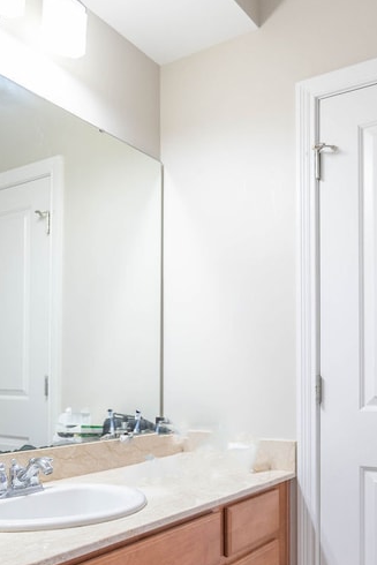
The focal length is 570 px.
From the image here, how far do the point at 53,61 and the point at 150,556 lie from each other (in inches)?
58.5

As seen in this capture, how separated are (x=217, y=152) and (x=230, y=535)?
1.38 meters

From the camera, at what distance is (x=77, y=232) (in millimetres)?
1935

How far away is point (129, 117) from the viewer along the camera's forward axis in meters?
2.21

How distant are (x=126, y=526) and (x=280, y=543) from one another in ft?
2.76

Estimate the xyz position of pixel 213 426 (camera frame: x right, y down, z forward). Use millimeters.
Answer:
(93, 532, 2059)

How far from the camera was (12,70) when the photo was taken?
67.0 inches

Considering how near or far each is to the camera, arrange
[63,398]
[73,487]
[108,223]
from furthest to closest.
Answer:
[108,223]
[63,398]
[73,487]

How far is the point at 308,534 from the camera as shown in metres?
1.81

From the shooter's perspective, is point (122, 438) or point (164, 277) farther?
point (164, 277)

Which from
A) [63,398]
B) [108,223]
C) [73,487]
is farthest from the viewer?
[108,223]

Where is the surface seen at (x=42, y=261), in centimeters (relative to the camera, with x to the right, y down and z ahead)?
(-45, -6, 177)

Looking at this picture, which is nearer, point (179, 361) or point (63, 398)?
point (63, 398)

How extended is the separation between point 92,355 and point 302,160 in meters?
0.97

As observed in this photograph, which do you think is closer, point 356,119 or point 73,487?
point 73,487

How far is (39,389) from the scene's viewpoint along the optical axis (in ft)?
5.54

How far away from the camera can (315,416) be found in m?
1.86

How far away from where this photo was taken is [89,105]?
2.01m

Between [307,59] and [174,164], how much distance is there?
0.61 metres

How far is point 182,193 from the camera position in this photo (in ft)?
7.51

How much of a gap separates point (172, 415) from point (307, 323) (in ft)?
2.14

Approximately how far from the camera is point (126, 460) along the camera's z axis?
6.29ft

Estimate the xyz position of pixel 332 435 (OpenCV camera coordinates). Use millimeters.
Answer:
(472, 503, 1830)
